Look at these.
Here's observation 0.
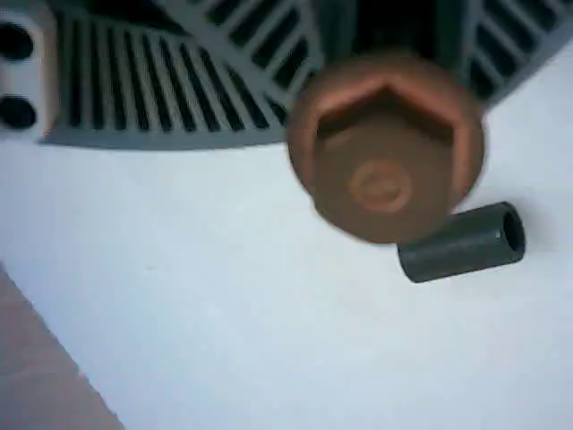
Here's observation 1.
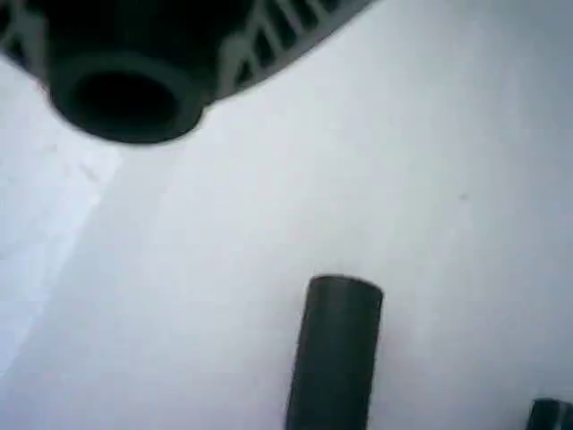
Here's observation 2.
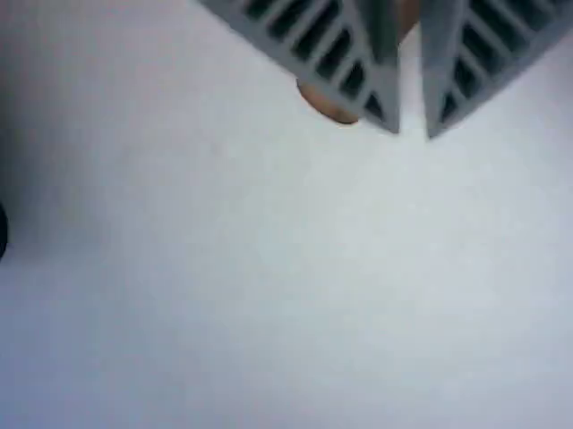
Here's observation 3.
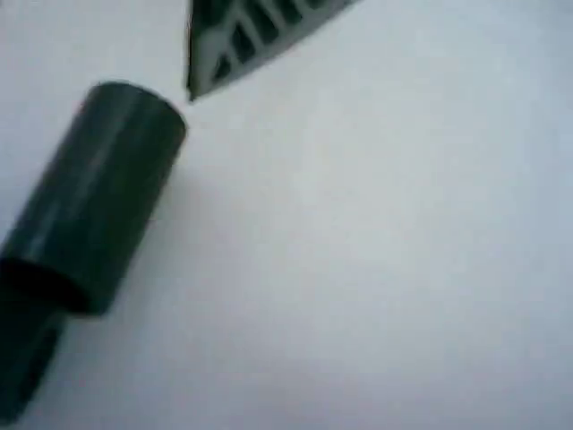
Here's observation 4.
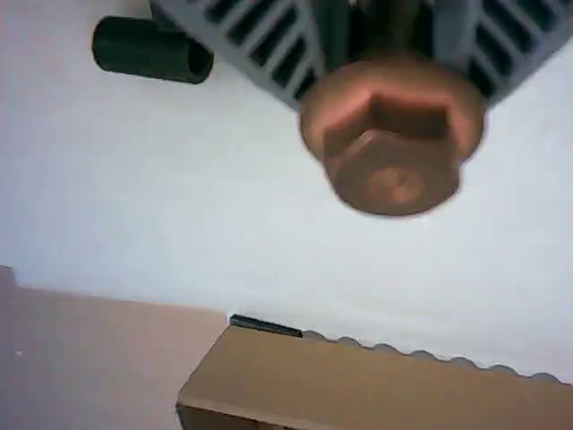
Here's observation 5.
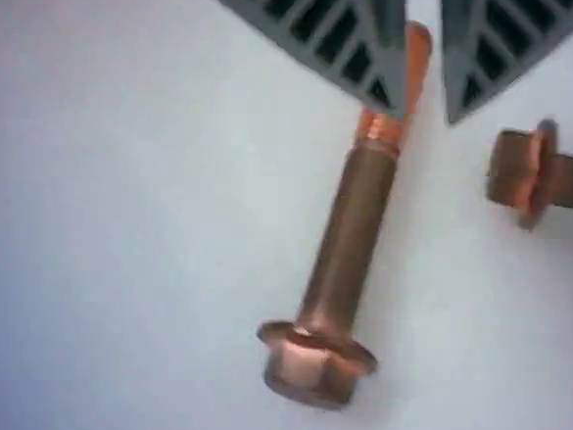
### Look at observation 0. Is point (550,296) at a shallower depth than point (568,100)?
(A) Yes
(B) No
(B) No

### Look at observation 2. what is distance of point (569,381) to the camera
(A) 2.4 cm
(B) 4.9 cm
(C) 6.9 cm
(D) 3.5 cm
(C) 6.9 cm

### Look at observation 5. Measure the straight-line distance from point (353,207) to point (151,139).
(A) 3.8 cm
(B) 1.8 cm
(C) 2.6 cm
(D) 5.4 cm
(A) 3.8 cm

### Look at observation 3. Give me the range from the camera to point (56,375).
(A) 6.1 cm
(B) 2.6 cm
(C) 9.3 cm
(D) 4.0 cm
(C) 9.3 cm

